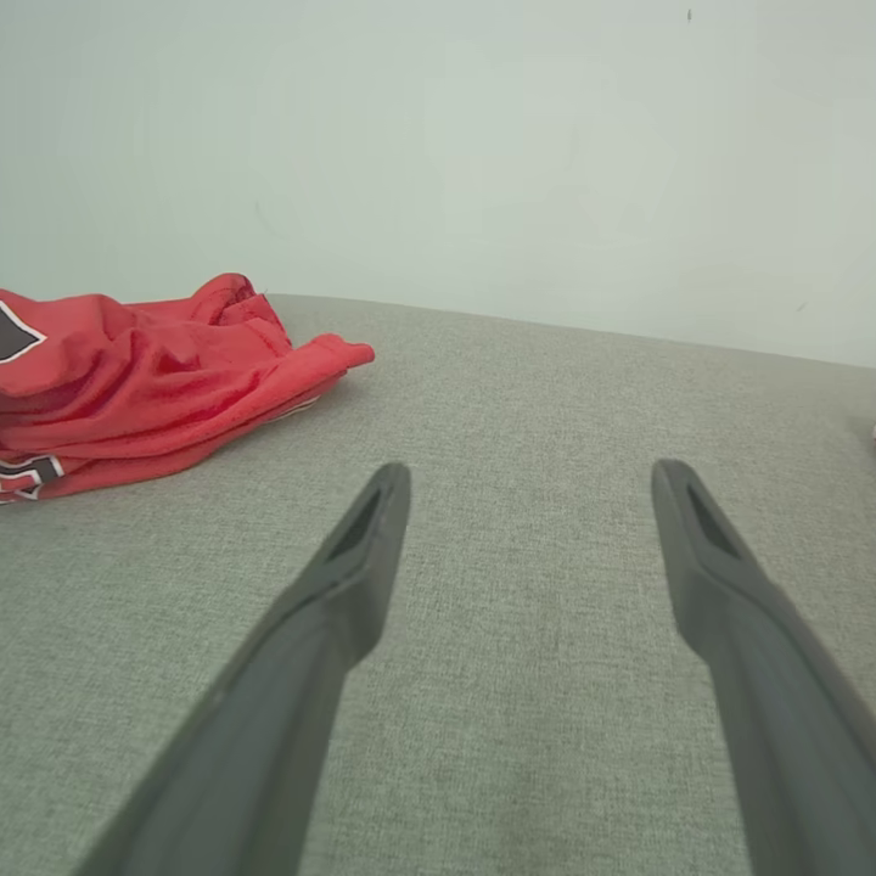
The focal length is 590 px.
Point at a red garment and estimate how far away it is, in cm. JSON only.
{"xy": [39, 399], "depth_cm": 23.4}
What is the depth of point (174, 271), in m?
0.66
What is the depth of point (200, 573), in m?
0.23
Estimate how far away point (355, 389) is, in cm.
34.3
